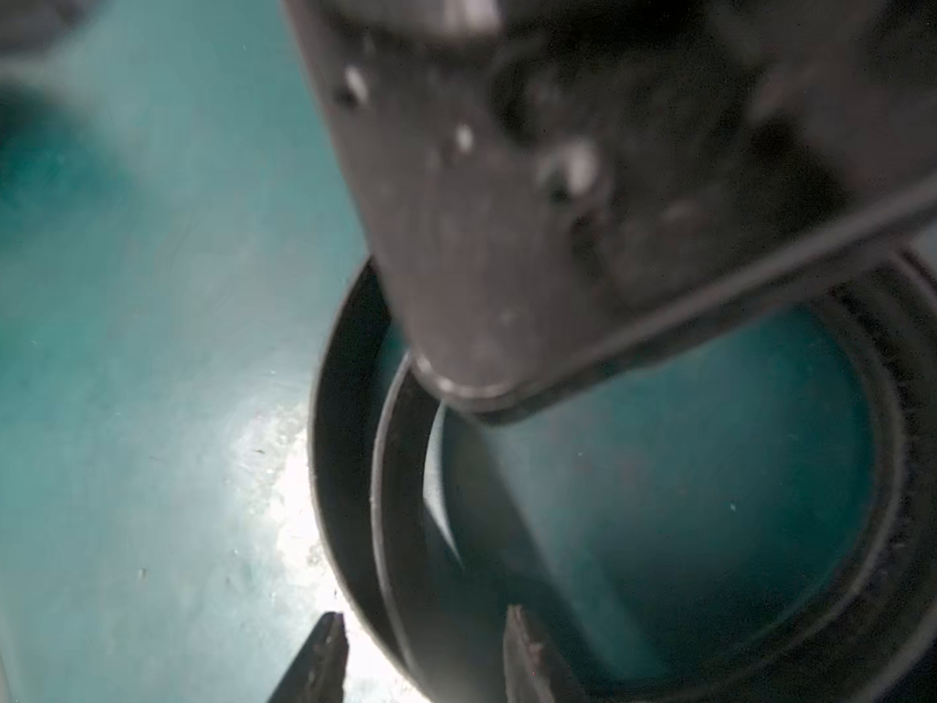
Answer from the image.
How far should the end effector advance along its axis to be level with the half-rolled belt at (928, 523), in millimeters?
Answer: Estimated 21 mm.
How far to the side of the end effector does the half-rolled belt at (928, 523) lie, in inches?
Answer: My estimate is 4.9 in to the right.
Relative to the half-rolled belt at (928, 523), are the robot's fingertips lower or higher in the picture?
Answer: In the picture, the robot's fingertips appear lower than the half-rolled belt at (928, 523).
